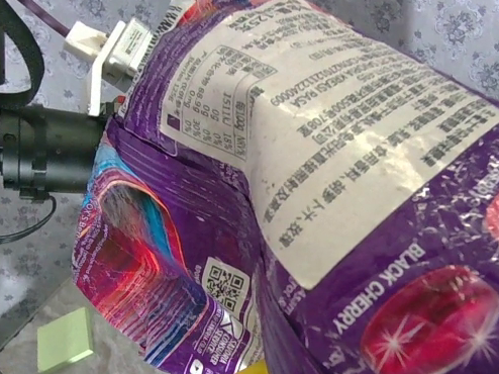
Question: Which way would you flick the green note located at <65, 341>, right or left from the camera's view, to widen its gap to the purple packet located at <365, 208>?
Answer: left

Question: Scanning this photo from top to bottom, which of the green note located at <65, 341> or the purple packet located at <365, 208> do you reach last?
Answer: the green note

